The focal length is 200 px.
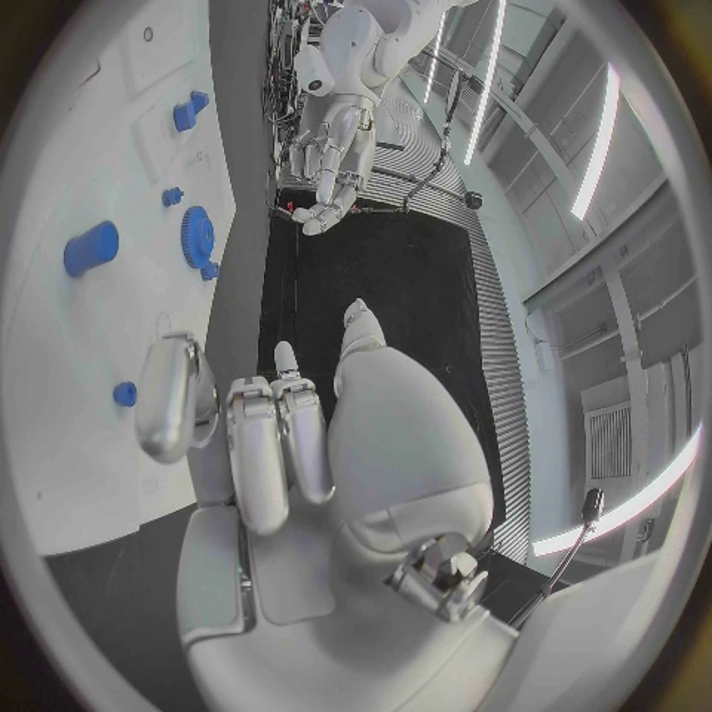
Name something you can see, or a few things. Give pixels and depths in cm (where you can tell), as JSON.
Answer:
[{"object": "cylinder", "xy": [91, 248]}, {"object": "gear", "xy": [196, 233], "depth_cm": 17.6}]

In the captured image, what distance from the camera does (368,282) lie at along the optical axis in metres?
1.023

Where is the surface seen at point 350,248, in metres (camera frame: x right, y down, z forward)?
(0.006, -0.463, 1.022)

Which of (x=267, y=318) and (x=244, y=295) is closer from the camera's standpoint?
(x=244, y=295)

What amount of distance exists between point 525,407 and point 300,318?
1.761 meters

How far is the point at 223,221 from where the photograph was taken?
10.73 inches

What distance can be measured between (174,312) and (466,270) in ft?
5.104

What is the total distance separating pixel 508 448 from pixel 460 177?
2205 mm

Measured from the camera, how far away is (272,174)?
61.4 cm

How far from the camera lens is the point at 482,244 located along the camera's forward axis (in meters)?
1.488

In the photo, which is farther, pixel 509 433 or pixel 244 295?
pixel 509 433

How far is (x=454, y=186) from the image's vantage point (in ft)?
5.250

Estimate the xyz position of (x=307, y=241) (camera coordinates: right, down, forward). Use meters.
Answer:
(-0.217, -0.477, 0.963)

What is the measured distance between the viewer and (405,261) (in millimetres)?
1100

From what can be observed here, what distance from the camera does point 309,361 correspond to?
0.915m

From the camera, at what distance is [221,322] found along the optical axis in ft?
1.035

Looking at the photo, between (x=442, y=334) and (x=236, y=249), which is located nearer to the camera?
(x=236, y=249)

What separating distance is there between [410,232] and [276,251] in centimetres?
80.5
